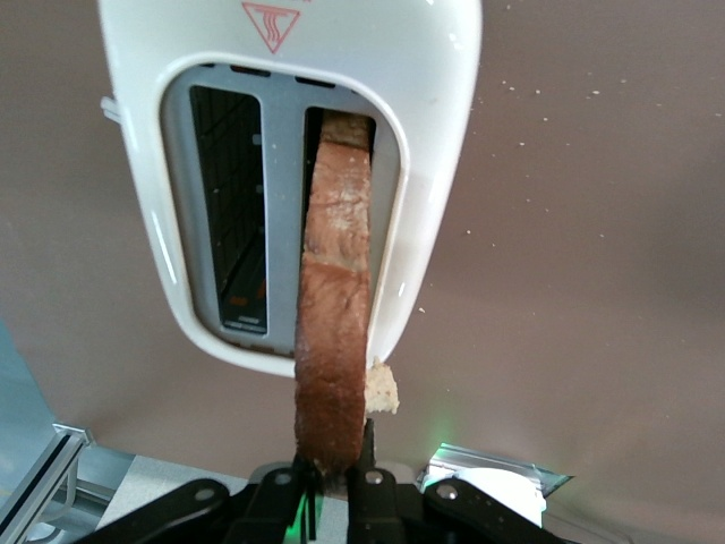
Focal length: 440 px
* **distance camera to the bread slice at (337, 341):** 11 centimetres
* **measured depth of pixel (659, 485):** 60 centimetres
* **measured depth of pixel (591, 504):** 66 centimetres
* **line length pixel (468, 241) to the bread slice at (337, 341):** 28 centimetres
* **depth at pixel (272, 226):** 19 centimetres
